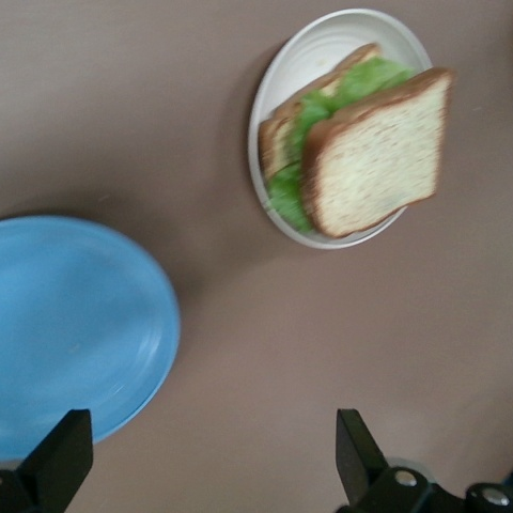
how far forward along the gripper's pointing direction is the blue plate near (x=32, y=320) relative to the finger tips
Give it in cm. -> 14.9 cm.
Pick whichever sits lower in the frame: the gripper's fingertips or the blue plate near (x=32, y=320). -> The gripper's fingertips.
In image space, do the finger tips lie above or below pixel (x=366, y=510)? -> Above.
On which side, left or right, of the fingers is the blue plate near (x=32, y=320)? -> Left.
